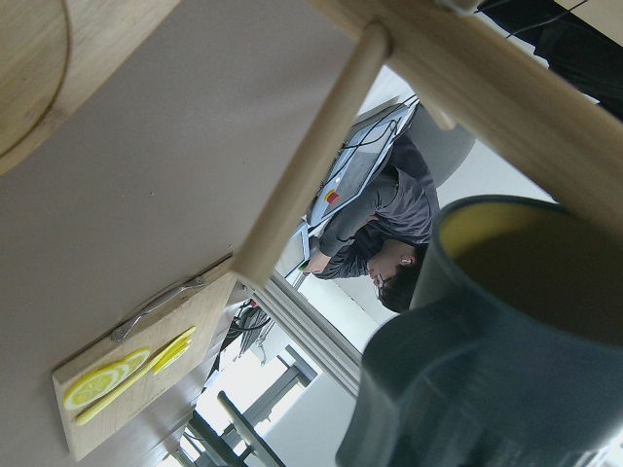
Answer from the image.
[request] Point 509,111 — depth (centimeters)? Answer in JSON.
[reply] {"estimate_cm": 11.3}
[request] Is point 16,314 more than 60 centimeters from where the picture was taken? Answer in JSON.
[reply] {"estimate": false}
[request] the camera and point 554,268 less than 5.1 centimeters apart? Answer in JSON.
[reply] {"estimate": false}
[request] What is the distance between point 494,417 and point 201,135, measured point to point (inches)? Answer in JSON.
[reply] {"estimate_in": 11.0}
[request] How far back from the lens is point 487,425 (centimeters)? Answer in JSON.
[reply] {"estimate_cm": 10.5}
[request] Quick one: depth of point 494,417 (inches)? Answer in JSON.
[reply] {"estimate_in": 4.1}
